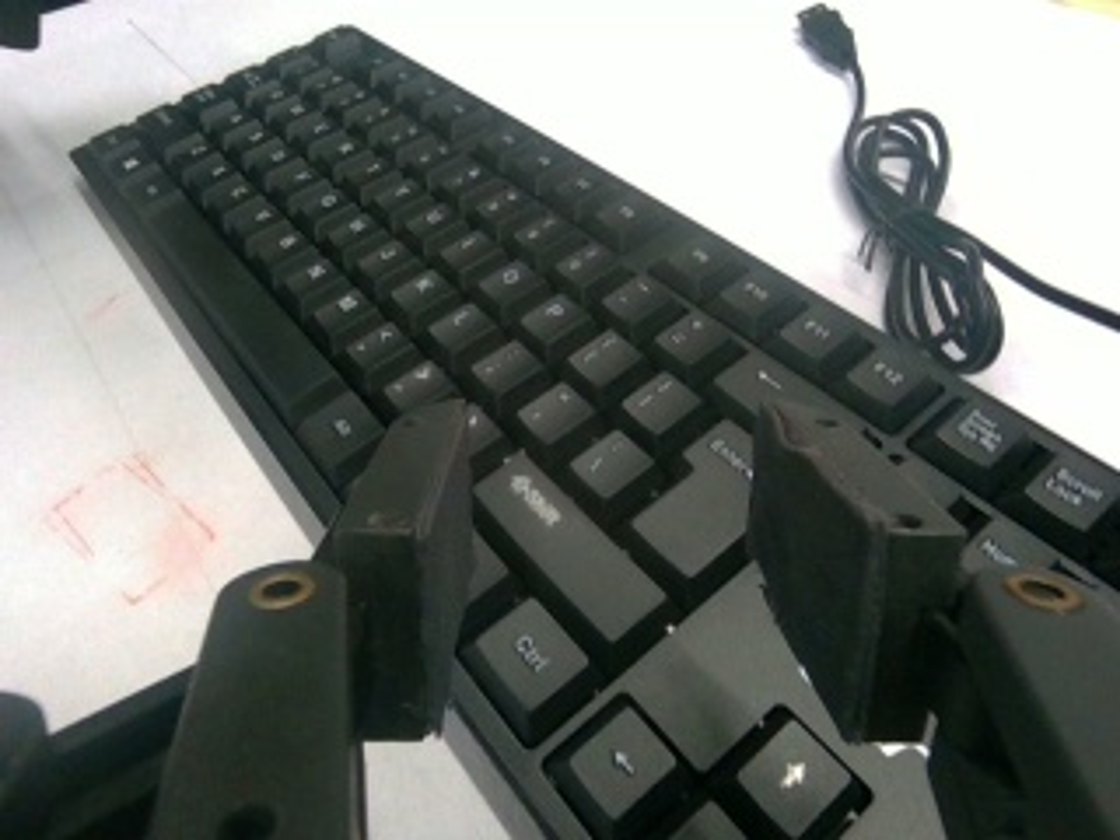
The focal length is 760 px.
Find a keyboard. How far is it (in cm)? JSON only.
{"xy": [404, 260], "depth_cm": 21.1}
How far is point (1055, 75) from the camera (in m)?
0.28
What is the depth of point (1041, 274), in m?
0.22
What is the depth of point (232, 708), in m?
0.06
